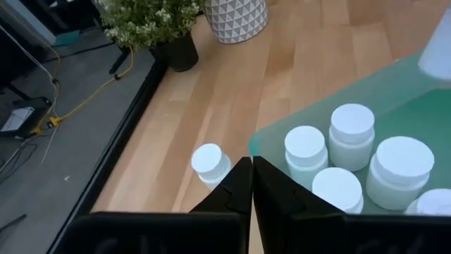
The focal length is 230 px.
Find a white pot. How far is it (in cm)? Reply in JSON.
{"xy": [237, 17], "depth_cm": 44.0}
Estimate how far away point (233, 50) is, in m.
0.475
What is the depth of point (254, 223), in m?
0.248
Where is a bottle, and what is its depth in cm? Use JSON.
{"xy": [351, 130], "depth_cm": 19.9}
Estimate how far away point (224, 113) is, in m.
0.369
